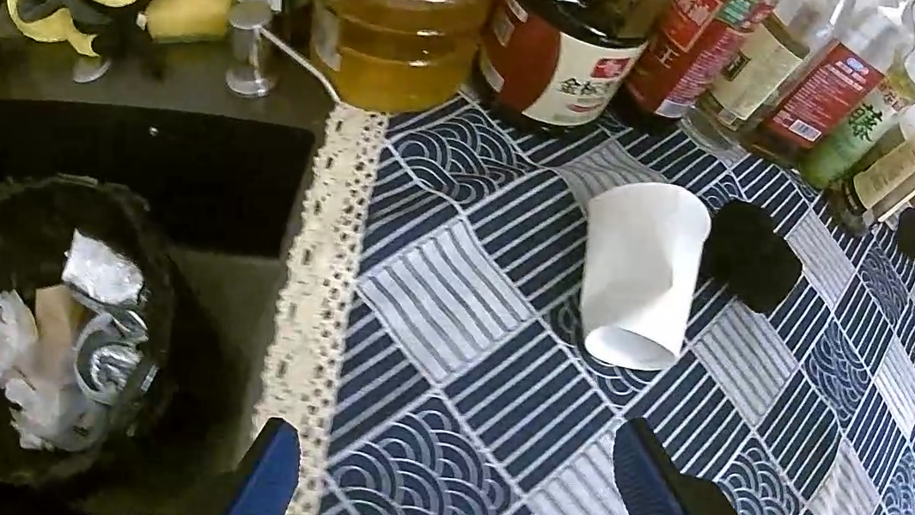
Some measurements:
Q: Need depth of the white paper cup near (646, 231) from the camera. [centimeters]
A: I'd estimate 27.3 cm.
